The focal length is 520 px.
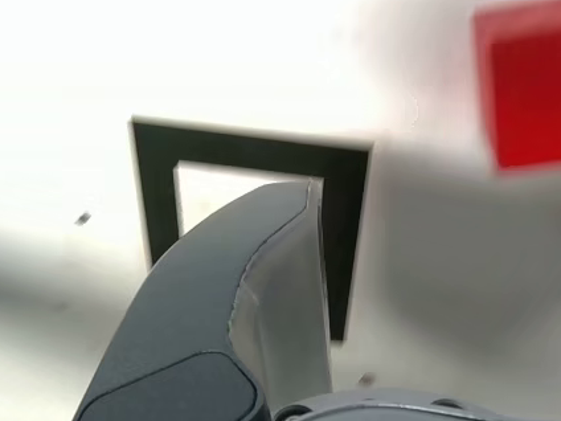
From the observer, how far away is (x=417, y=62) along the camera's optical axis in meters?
0.18

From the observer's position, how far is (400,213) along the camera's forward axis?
21.0cm

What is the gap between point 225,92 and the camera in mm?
199

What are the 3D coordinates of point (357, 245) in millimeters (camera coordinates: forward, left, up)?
(221, -34, -15)

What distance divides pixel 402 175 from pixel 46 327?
215 millimetres

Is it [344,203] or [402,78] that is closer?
[402,78]

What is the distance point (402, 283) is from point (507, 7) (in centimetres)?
11.8

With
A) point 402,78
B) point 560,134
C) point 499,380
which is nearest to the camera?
point 560,134

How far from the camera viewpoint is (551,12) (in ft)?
0.47

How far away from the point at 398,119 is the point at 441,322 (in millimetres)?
100

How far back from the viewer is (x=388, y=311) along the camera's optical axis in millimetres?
236

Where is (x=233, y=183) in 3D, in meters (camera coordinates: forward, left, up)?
(0.218, 0.019, 0.011)

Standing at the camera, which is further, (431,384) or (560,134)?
(431,384)

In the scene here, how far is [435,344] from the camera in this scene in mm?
241

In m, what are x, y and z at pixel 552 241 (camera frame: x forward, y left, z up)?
(0.201, -0.110, -0.012)

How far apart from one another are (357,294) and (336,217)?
4.2cm

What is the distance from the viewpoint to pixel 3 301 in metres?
0.29

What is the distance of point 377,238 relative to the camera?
218 mm

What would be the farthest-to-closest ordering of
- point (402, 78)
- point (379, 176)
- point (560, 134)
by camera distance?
point (379, 176)
point (402, 78)
point (560, 134)

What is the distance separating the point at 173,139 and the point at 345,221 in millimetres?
78

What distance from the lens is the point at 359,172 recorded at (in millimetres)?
204

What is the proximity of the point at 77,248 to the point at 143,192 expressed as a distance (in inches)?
2.09

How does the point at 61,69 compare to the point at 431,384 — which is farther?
the point at 431,384
